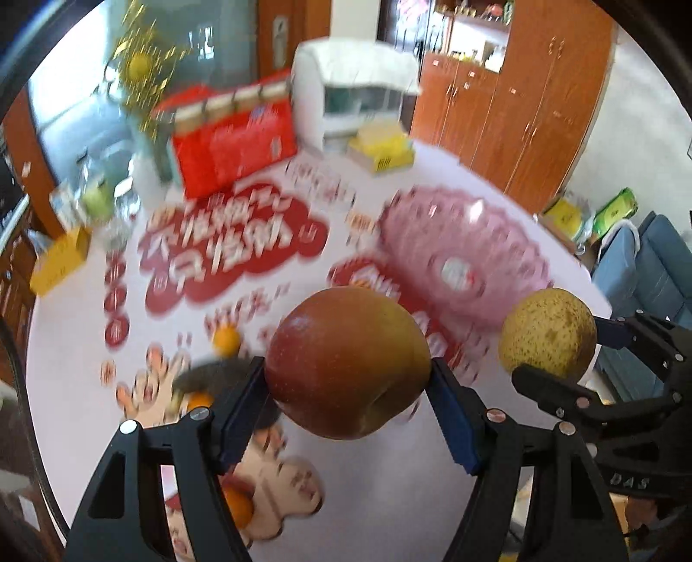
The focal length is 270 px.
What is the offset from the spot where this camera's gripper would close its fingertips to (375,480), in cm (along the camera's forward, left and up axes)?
(8.3, -3.1, -15.1)

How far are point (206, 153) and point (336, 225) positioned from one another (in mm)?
290

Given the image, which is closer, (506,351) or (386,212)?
(506,351)

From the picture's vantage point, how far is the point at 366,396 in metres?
0.085

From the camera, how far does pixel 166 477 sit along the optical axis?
0.185m

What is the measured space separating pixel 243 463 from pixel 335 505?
100 mm

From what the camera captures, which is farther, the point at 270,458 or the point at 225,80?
the point at 225,80

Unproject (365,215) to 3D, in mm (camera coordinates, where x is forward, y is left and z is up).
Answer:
(455, -37, 136)

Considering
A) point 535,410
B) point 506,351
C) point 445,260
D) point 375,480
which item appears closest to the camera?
point 506,351

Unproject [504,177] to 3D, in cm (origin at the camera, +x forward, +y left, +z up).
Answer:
(154.0, -115.9, 83.9)

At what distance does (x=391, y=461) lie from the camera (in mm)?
226

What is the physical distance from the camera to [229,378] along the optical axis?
8.46 inches

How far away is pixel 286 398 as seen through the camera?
0.088 metres

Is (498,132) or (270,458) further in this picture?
(498,132)

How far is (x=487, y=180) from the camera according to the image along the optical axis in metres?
1.675

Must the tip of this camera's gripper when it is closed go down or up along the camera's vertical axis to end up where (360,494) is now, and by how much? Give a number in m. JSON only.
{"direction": "down", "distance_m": 0.161}

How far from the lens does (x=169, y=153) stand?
1.377 feet

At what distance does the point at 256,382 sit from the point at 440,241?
0.390 metres

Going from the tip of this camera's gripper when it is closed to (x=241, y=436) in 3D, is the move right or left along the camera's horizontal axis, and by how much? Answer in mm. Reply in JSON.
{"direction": "left", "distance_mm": 34}

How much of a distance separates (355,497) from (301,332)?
0.716 feet

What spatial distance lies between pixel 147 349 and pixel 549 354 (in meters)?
0.403

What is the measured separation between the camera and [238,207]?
1.494 ft

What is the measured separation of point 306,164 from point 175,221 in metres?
0.322

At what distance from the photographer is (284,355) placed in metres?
0.088

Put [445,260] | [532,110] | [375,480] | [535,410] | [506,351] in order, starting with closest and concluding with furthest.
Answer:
[506,351], [375,480], [535,410], [445,260], [532,110]

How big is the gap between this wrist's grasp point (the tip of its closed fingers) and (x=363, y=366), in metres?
0.049

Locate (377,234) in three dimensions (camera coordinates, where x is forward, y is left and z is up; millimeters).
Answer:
(425, -54, 95)
